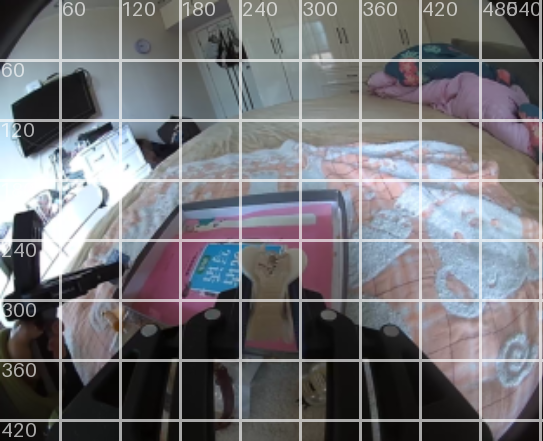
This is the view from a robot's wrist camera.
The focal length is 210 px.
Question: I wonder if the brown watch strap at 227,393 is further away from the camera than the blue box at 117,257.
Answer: No

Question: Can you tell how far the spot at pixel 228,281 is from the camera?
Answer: 25.6 cm

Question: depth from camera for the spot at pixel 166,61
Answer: 187.8 cm

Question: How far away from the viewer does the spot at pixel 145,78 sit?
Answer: 162.6 cm

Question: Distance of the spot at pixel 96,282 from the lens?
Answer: 17.0 cm

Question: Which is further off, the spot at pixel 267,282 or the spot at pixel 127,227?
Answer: The spot at pixel 127,227

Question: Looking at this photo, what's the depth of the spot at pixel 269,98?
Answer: 232.7 cm

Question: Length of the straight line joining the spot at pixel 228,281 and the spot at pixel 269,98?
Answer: 265.8 cm

